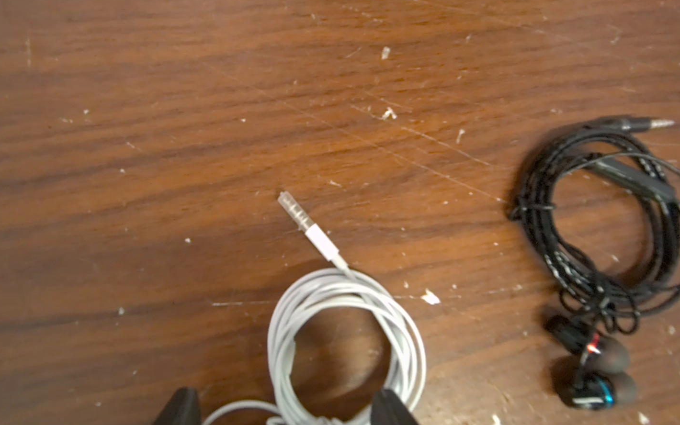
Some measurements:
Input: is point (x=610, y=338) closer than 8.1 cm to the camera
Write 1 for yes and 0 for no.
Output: 0
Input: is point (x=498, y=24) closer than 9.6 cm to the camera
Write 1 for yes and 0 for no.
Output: 0
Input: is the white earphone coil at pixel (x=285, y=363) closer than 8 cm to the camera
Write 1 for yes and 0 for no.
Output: 0
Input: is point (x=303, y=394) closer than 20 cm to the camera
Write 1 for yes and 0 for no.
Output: 1
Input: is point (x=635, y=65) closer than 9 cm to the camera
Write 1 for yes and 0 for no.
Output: 0
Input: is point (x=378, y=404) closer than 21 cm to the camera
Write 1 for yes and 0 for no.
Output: 1
